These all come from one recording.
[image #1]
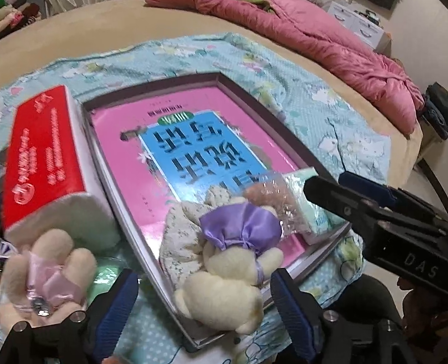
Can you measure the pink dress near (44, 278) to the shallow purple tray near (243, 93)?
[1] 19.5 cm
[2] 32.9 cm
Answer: 2
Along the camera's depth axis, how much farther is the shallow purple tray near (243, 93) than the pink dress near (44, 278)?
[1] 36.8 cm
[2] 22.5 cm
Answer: 2
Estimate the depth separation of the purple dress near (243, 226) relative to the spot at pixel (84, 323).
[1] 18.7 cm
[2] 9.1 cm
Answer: 2
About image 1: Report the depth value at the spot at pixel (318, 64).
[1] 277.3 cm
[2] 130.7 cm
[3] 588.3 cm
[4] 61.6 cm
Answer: 4
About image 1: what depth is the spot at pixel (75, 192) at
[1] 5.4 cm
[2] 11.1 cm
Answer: 2
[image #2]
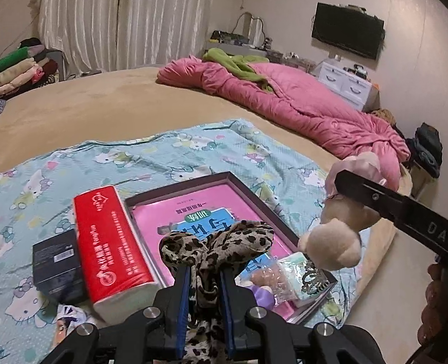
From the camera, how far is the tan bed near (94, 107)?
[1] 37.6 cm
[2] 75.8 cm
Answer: 2
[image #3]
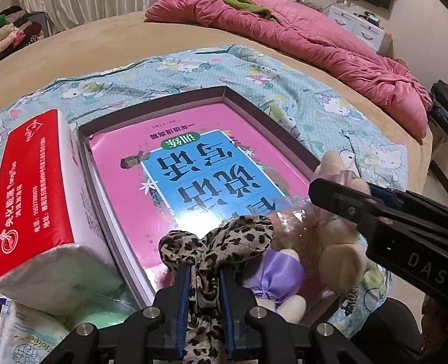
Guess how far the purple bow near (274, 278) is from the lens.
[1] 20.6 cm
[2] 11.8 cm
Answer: 2
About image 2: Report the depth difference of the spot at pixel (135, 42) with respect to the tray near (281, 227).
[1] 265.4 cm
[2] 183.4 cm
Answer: 2
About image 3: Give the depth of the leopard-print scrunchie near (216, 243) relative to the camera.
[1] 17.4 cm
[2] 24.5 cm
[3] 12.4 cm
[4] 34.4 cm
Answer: 3
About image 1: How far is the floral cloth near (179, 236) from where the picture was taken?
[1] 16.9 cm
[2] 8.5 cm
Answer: 1
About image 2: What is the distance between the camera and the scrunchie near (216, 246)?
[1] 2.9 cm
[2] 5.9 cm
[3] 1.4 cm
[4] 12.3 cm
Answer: 4
